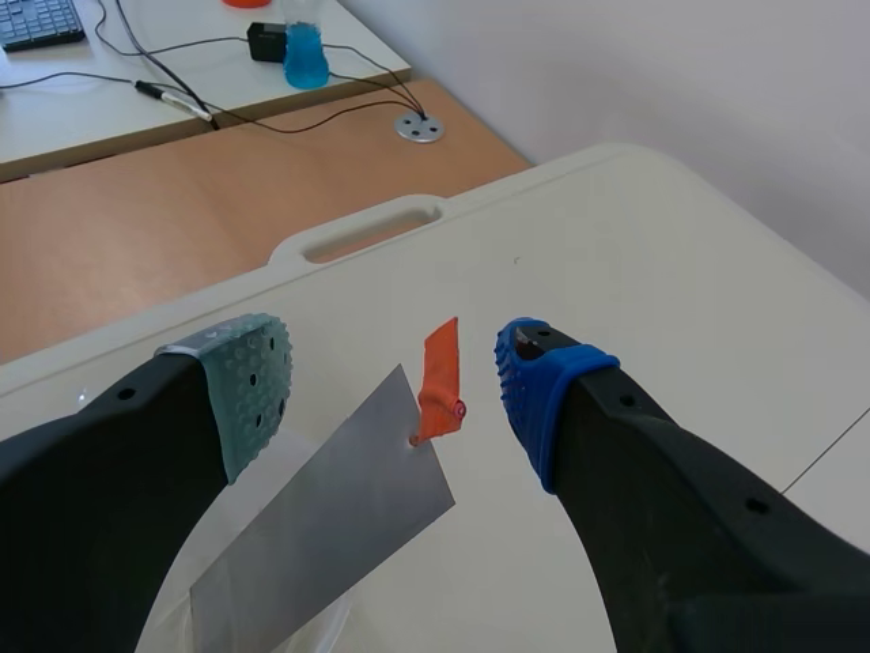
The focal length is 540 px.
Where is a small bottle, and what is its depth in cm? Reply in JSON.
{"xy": [306, 68], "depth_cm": 80.3}
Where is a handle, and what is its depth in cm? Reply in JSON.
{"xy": [367, 227], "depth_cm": 37.1}
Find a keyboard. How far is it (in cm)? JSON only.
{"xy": [31, 23], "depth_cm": 80.8}
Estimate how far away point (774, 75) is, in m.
0.480
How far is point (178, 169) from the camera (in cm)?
68.6
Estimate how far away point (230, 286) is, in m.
0.310
